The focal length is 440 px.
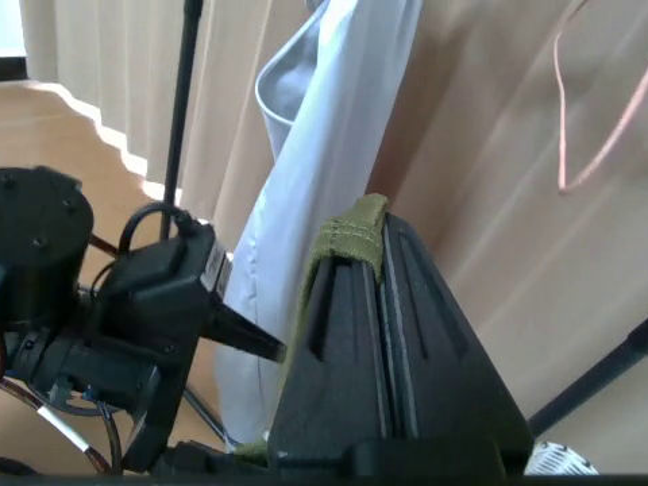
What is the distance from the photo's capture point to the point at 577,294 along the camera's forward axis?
65.2 centimetres

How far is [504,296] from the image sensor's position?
726 mm

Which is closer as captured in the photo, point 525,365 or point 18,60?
point 525,365

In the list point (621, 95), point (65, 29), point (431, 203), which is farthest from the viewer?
point (65, 29)

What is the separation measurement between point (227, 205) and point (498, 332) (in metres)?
0.663

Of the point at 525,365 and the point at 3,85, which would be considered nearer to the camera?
the point at 525,365

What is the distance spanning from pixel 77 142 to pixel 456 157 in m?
1.162

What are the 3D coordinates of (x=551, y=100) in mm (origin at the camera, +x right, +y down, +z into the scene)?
(300, -187, 560)

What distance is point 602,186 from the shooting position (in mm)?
568

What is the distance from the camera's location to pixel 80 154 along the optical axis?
129.4cm

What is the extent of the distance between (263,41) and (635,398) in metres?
0.861

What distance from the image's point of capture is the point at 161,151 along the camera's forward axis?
1.139 m

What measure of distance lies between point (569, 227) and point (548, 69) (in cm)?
22.3

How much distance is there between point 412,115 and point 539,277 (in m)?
0.325

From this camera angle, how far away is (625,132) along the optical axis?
526 mm

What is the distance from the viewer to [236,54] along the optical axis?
825mm

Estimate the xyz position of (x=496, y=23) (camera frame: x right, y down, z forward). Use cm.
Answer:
(22.4, -28.5, 55.6)

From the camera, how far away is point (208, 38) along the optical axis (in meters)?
0.857

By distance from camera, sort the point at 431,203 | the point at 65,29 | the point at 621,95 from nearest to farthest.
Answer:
the point at 621,95 → the point at 431,203 → the point at 65,29

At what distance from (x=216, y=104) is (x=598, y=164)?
70.9 centimetres

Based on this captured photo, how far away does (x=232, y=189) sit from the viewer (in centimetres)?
101.8

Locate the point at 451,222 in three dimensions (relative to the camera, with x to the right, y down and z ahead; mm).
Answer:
(214, -34, 723)

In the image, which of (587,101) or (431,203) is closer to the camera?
(587,101)
